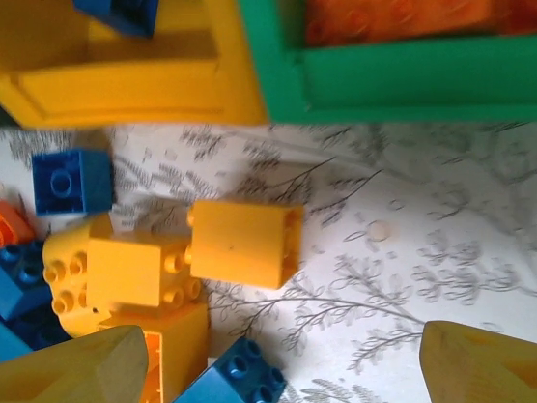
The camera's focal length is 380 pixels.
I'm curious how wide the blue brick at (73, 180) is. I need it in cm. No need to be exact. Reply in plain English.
The real width of the blue brick at (73, 180) is roughly 4 cm.

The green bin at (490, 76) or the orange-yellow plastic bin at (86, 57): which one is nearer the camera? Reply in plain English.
The green bin at (490, 76) and the orange-yellow plastic bin at (86, 57) differ in depth, and the closer of them is the green bin.

